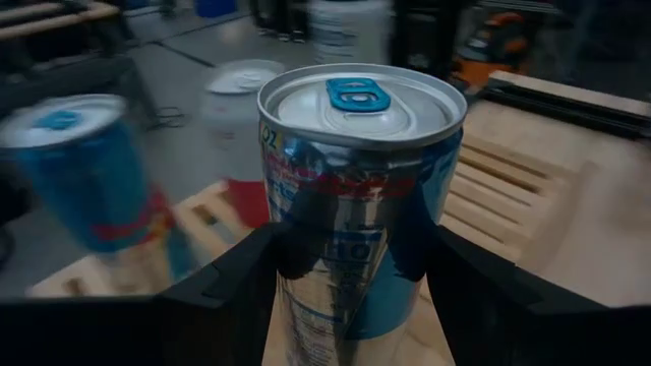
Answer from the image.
Is the spot at pixel (235, 324) less than 10 cm away from where the picture was taken?

Yes.

Judging from the image, how far is the spot at pixel (583, 150) from the spot at pixel (235, 324)?

The distance from the spot at pixel (583, 150) to the spot at pixel (235, 324) is 73.3 cm.

Find the depth of the spot at pixel (583, 150).

In this image, the depth of the spot at pixel (583, 150) is roughly 60.1 cm.

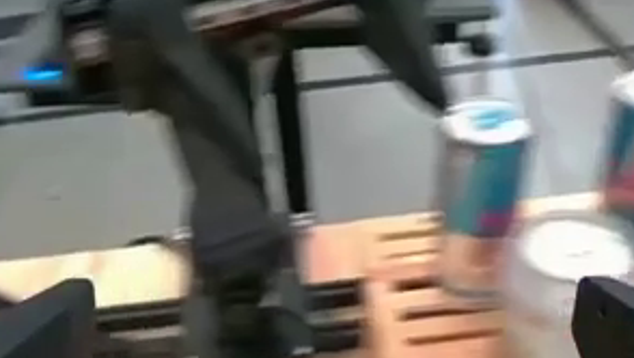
Is the spot at pixel (419, 61) less than 20 cm away from where the picture was taken?

No.

Judging from the image, how far is the spot at pixel (624, 268) from the spot at pixel (419, 61)?

The distance from the spot at pixel (624, 268) to the spot at pixel (419, 61) is 14.1 cm.

Find the depth of the spot at pixel (479, 80).

In this image, the depth of the spot at pixel (479, 80) is roughly 273.3 cm.

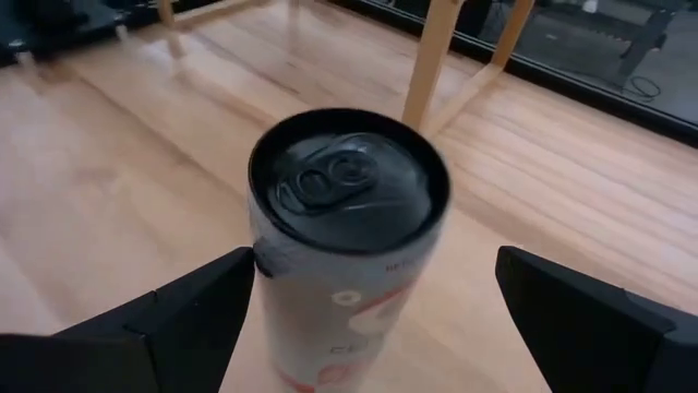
Is the spot at pixel (536, 110) less than 30 cm away from where the picture was taken?

No.

Judging from the image, how far is the spot at pixel (297, 253) from the spot at pixel (377, 187)?

The distance from the spot at pixel (297, 253) to the spot at pixel (377, 187) is 2.7 cm.

Find the depth of the spot at pixel (232, 268).

In this image, the depth of the spot at pixel (232, 268) is roughly 8.9 cm.

